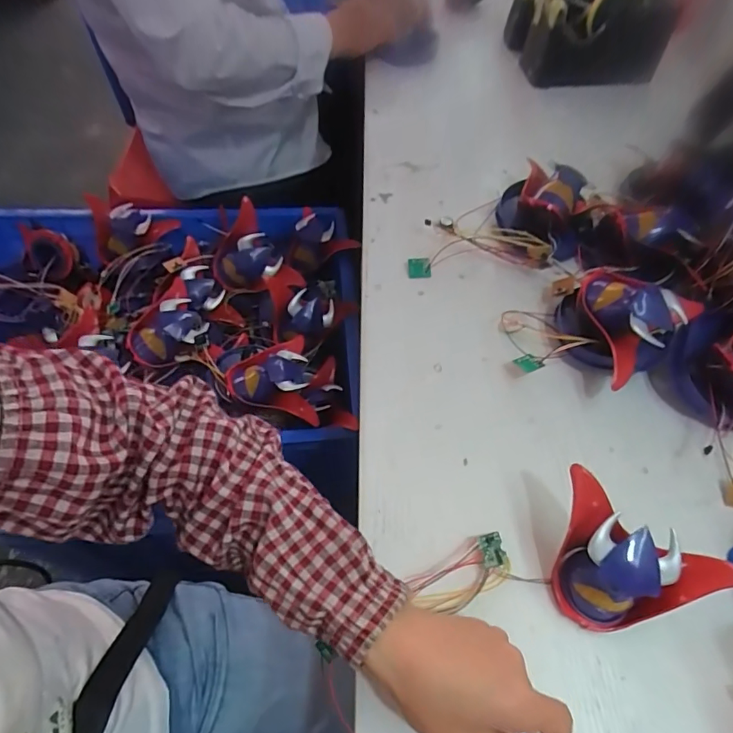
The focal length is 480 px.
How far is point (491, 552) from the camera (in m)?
0.376
